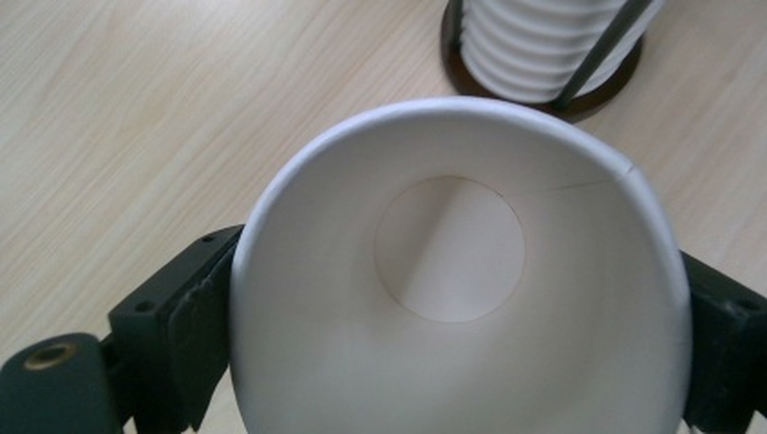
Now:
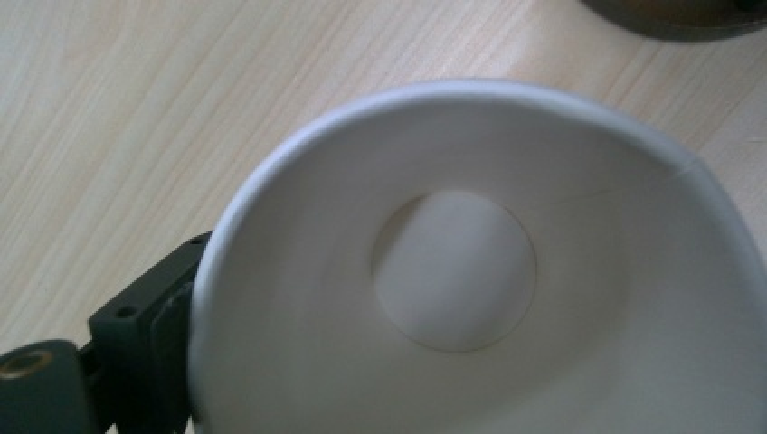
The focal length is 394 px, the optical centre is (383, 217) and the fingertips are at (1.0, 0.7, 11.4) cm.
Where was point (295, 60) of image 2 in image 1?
[284, 135]
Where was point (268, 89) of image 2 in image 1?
[263, 153]
